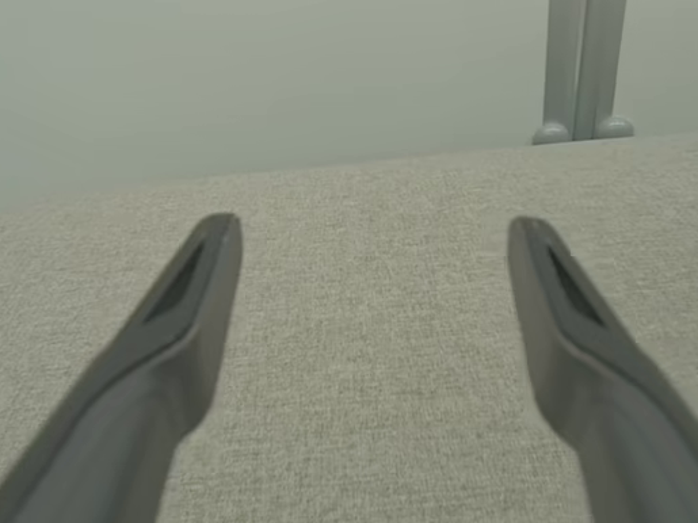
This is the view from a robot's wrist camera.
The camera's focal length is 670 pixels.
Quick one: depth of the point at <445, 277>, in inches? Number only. 11.6
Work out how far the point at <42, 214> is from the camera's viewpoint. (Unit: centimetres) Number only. 40.3
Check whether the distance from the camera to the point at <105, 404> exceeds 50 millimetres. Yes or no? Yes
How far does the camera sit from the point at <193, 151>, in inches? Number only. 28.3
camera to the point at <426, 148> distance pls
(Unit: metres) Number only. 0.723
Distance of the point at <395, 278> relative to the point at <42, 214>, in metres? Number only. 0.234
